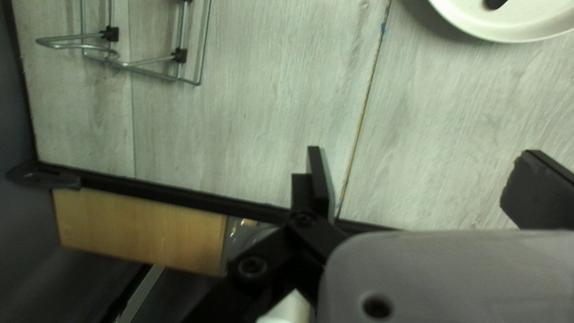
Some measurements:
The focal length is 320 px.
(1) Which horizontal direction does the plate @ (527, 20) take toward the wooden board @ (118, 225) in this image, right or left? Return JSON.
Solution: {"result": "left"}
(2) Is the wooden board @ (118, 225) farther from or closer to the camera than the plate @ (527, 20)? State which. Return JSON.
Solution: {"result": "farther"}
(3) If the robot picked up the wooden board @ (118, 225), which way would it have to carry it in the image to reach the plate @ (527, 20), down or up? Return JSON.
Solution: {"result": "up"}
